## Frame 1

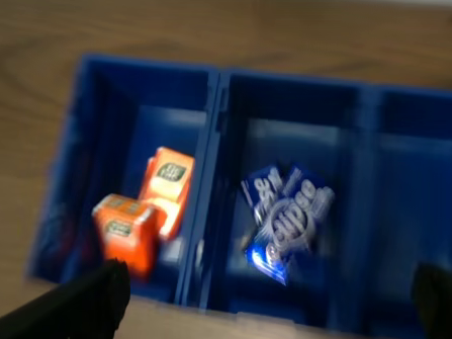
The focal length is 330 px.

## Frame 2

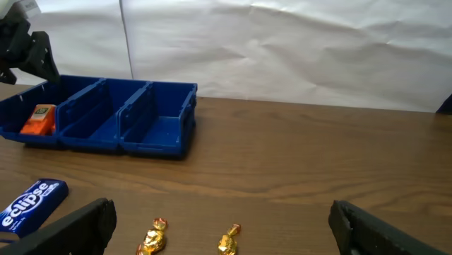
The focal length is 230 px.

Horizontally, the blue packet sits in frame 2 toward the left.
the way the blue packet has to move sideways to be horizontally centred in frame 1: left.
